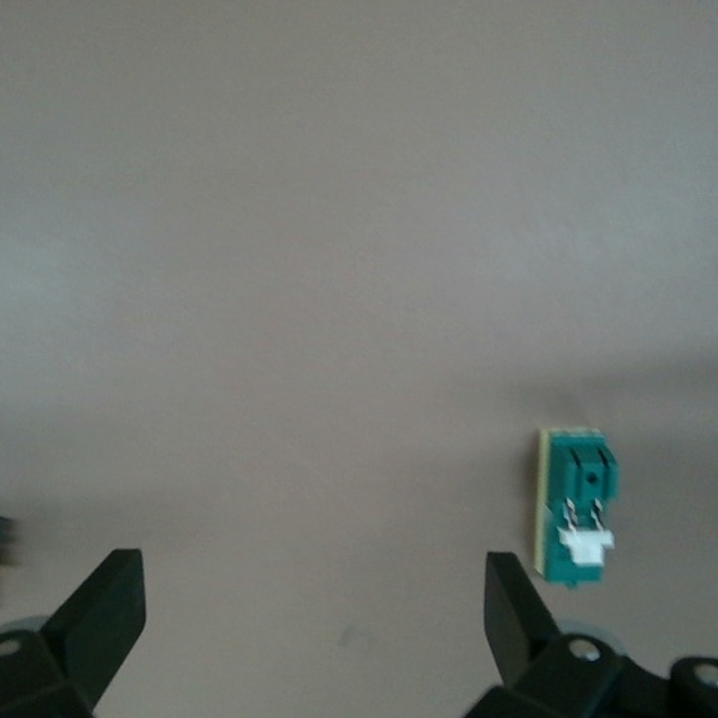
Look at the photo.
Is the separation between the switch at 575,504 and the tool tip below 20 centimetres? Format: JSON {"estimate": false}
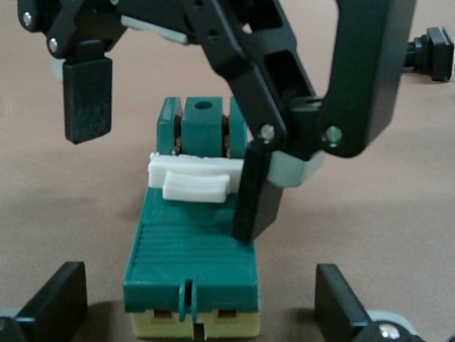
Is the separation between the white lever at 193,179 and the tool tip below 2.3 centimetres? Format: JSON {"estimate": false}
